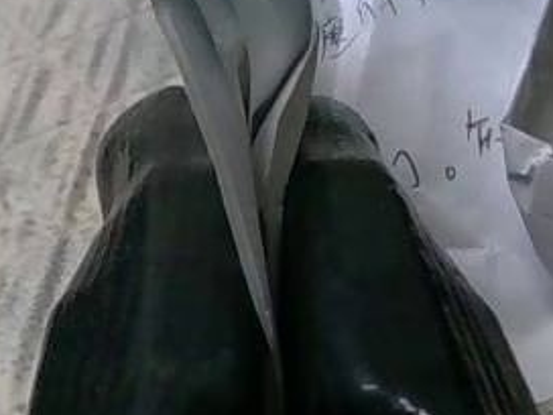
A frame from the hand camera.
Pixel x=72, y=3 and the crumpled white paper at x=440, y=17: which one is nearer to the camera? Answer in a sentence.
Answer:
Measured from the camera, the closer of pixel x=72, y=3 and the crumpled white paper at x=440, y=17 is the crumpled white paper at x=440, y=17.
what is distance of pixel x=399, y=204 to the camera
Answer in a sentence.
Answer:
The camera's distance to pixel x=399, y=204 comes out to 7.0 cm.
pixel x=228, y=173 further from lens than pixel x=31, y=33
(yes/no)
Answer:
No
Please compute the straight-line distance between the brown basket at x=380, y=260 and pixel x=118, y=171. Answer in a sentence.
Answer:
No brown basket in view, so I can't say.
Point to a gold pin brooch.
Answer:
There isn't a gold pin brooch in this view.
